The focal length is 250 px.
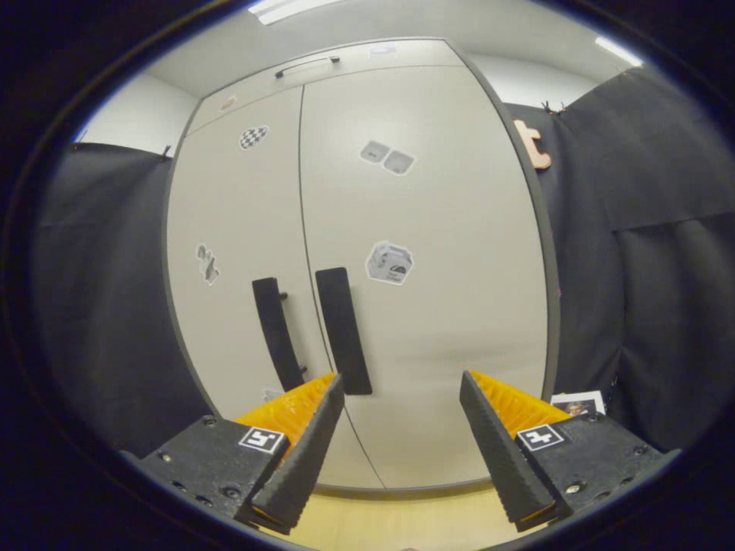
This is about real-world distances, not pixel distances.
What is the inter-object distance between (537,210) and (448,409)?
11.19 inches

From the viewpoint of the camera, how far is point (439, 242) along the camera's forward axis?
23.5 cm

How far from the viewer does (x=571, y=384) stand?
0.69 meters

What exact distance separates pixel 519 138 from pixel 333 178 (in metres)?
0.23

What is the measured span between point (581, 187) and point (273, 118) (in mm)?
1088

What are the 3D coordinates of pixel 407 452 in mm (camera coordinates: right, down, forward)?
(47, 286, 261)

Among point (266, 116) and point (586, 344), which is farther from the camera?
point (586, 344)

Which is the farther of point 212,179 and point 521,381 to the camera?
point 212,179

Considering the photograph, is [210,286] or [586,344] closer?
[210,286]

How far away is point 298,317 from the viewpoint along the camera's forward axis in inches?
10.49

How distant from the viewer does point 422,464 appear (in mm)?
260

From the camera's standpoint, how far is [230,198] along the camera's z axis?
0.27 meters

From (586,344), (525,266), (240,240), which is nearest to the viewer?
(525,266)

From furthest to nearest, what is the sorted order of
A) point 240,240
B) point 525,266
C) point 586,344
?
point 586,344, point 240,240, point 525,266

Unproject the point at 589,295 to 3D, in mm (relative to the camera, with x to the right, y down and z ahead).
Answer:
(871, 86, 672)

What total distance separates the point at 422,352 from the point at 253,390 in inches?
9.66

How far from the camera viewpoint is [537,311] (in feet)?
0.72

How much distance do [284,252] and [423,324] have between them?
175 millimetres

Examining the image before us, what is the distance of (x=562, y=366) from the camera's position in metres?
0.70

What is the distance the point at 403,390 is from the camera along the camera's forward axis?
253 mm

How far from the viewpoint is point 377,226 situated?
24.5 cm

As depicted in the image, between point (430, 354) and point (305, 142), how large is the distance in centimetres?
31.7

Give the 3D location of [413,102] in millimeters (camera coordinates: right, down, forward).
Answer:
(48, -245, 230)
